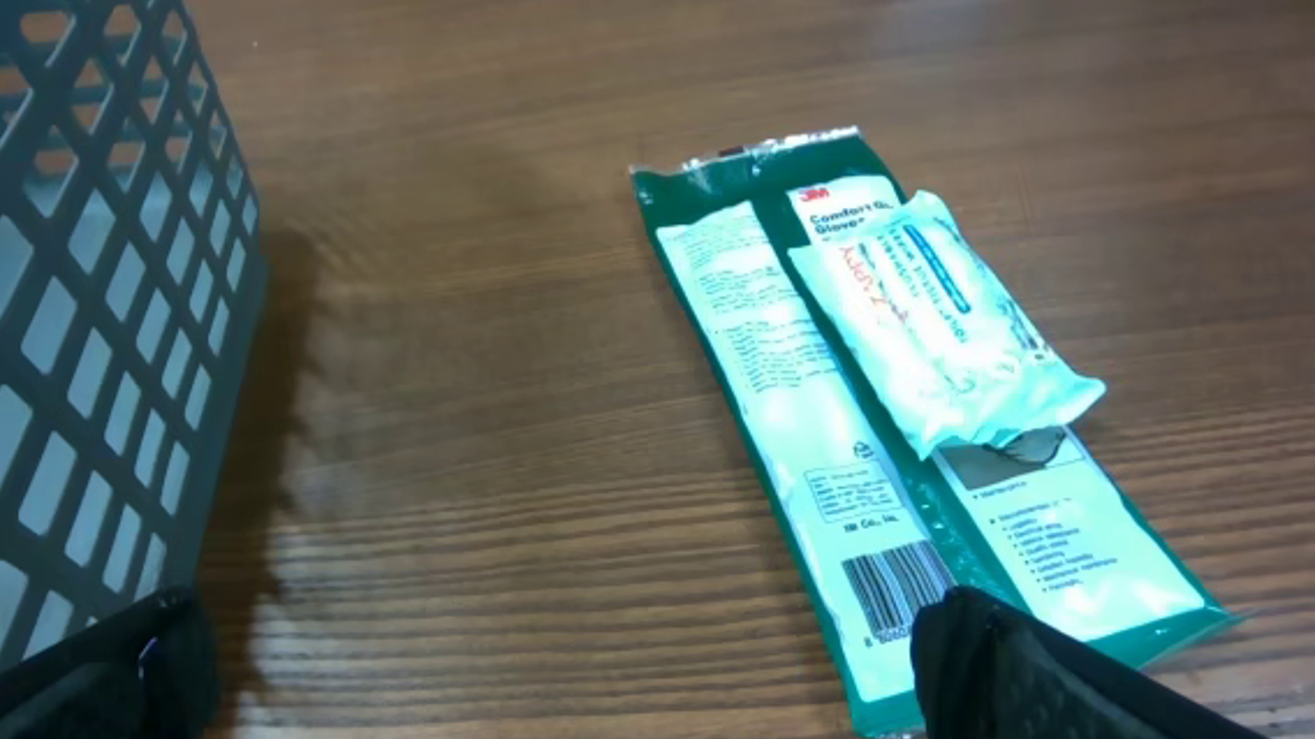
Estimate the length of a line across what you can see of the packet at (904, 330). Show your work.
True size ≈ 6.7 cm
Edge pixels: (862, 368), (982, 262)
Size in the image = √((982 - 862)² + (368 - 262)²) = 160 px
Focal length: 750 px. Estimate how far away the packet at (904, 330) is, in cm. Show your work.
Distance from the camera = focal length · true size / size in the image = 750 · 6.7 / 160 = 31.4 cm
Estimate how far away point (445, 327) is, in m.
0.378
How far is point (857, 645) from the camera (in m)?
0.261
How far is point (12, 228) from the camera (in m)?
0.195
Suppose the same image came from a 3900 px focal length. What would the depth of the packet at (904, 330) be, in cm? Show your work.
Distance from the camera = focal length · true size / size in the image = 3900 · 6.7 / 160 = 163.3 cm
